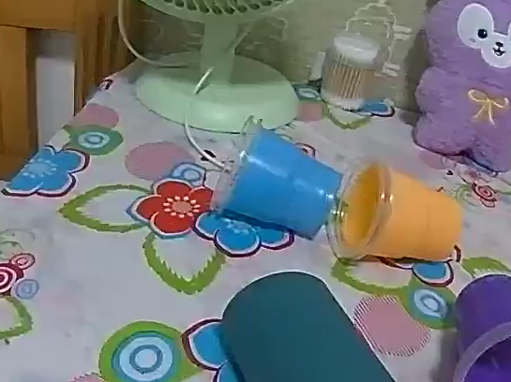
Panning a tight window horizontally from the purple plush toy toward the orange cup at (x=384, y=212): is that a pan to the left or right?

left

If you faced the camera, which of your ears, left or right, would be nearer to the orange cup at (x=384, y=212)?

left

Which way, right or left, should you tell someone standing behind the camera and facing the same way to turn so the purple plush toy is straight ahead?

right

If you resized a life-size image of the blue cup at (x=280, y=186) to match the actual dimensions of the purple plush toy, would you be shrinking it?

no

